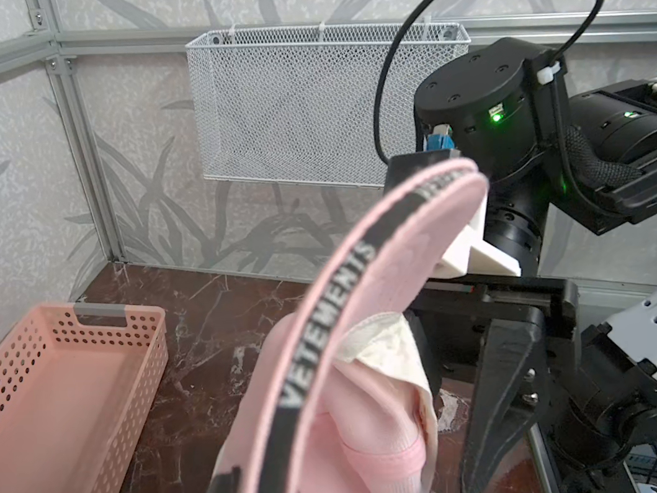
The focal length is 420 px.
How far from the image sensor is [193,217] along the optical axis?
2.611 feet

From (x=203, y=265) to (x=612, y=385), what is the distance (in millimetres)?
672

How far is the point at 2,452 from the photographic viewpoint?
454 mm

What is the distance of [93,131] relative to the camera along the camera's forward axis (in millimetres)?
720

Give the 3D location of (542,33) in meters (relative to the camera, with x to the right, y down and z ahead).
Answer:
(0.258, -0.248, 0.588)

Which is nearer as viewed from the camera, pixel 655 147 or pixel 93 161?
pixel 655 147

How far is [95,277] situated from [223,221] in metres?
0.266

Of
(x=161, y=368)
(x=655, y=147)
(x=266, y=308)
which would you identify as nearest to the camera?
(x=655, y=147)

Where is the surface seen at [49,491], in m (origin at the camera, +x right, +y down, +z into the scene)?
(-0.322, 0.265, 0.425)

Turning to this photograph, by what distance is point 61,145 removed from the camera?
68.5cm

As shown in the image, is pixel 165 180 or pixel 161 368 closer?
pixel 161 368

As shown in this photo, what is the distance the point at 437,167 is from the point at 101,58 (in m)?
0.749

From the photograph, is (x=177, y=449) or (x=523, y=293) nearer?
(x=523, y=293)

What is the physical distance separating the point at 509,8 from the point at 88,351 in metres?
0.741

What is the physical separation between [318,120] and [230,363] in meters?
0.375

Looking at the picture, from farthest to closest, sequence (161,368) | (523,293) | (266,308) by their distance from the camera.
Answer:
(266,308) → (161,368) → (523,293)

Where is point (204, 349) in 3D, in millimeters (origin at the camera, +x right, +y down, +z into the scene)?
(-194, 149, 618)

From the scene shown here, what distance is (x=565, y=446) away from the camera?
508 mm

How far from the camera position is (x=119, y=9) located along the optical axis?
0.617m

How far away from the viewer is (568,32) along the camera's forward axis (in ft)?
1.921

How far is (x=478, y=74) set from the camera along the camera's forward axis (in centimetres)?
25.6

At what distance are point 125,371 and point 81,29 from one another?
0.521 metres

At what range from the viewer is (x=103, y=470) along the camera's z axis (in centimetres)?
39.2
